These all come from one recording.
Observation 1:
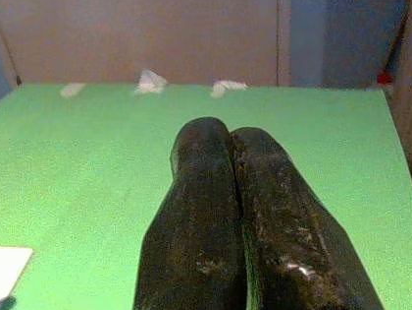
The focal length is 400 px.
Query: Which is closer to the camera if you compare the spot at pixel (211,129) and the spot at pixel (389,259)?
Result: spot at pixel (211,129)
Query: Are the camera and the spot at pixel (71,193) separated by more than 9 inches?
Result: Yes.
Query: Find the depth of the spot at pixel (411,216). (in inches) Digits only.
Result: 16
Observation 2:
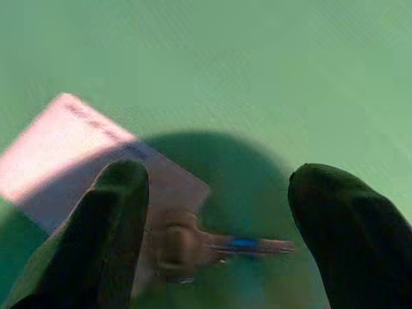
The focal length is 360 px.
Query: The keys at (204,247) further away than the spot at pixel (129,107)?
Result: No.
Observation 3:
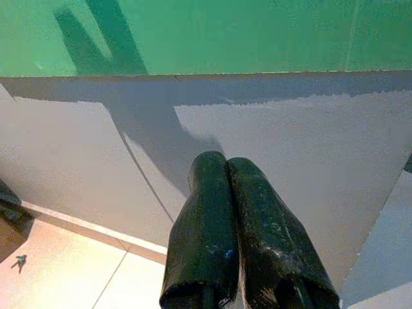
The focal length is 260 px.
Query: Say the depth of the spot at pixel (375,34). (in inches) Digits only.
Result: 7
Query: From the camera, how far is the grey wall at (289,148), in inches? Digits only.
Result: 12
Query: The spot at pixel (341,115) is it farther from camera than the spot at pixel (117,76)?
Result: No.
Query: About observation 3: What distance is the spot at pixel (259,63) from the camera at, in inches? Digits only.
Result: 9
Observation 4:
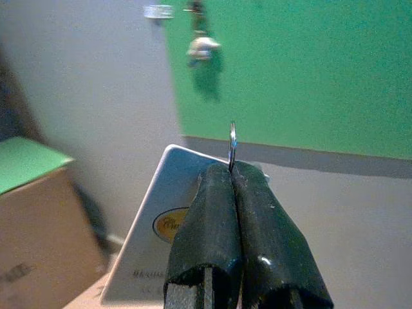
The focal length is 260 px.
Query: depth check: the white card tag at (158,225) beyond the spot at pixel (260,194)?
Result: Yes.
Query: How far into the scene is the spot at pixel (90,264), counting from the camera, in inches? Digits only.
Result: 37
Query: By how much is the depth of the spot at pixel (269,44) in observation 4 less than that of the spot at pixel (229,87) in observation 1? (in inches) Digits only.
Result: 9
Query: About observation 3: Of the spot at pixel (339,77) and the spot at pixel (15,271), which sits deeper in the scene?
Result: spot at pixel (15,271)
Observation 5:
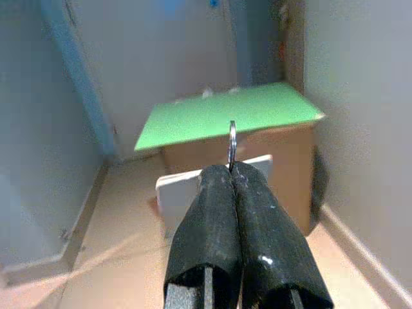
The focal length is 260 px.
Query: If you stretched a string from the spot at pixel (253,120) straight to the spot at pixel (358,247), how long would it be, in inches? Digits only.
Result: 22
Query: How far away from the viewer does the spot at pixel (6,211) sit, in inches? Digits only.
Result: 35
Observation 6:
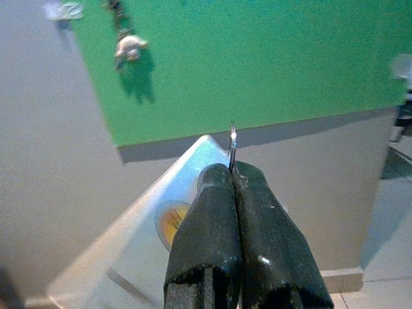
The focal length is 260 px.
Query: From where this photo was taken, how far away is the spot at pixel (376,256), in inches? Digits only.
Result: 36
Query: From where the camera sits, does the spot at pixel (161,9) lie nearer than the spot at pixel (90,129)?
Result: Yes.
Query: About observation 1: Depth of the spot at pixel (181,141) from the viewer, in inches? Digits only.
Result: 3
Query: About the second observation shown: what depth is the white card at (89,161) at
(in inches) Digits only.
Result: 5
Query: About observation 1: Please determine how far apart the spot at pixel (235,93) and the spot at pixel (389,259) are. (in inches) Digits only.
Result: 14
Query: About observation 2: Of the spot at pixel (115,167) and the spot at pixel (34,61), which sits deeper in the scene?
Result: spot at pixel (34,61)
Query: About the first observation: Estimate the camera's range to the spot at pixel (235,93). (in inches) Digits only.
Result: 26
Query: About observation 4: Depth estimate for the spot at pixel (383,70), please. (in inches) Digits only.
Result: 15
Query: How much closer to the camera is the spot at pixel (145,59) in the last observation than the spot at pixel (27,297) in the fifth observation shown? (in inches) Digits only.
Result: 21
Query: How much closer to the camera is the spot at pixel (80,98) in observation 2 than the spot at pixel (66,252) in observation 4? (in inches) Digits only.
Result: 28
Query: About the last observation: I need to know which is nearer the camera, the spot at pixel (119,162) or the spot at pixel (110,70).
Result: spot at pixel (110,70)
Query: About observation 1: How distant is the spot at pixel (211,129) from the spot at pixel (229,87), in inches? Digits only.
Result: 23
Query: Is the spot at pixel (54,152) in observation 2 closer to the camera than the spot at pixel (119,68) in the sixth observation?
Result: Yes.
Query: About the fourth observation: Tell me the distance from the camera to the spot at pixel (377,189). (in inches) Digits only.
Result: 19
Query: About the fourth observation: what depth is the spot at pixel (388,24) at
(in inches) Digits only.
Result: 14
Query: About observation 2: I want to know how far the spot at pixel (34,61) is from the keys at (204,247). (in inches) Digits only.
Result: 4
